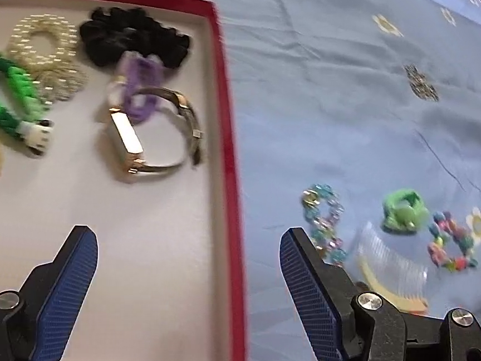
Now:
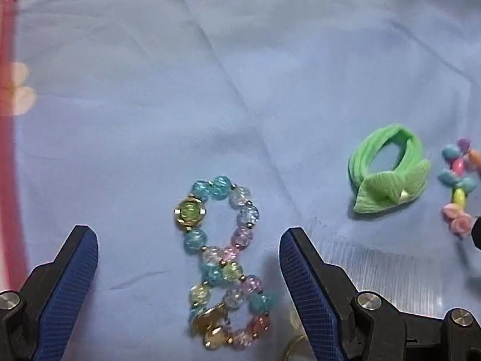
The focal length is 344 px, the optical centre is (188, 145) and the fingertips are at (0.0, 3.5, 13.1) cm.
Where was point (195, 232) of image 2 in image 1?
[313, 208]
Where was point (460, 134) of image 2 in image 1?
[446, 208]
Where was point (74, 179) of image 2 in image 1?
[251, 161]
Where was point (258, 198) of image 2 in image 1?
[342, 202]
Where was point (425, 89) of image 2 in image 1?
[429, 178]
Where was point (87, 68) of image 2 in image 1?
[255, 100]
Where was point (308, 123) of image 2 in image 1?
[367, 174]
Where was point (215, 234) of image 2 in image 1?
[322, 213]
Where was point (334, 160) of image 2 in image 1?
[378, 196]
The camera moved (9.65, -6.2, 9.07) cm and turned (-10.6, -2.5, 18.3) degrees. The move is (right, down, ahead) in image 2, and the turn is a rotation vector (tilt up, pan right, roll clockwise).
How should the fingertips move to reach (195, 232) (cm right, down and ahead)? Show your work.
In image 1: (313, 208)
Lens distortion: too large to triangulate
Depth ~ 13.6 cm
Right of the camera = (x - centre x) * depth / focal length = (195 - 188) * 13.6 / 344 = 0.3 cm
Down from the camera = (y - centre y) * depth / focal length = (232 - 145) * 13.6 / 344 = 3.4 cm
Offset = (right, down, depth) - fingertips = (0.3, 3.4, 13.6) - (0.0, 3.5, 13.1) = (0.3, -0.1, 0.5) cm
Would the fingertips close on that exact spot? maybe
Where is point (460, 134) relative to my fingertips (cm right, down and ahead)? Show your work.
In image 1: (446, 208)
Lens distortion: too large to triangulate
Depth ~ 16.0 cm
Right of the camera ~ 16.5 cm
Down from the camera ~ -0.6 cm
Offset = (right, down, depth) - fingertips = (16.5, -0.6, 16.0) - (0.0, 3.5, 13.1) = (16.5, -4.1, 2.9) cm
Would the fingertips close on that exact spot? no
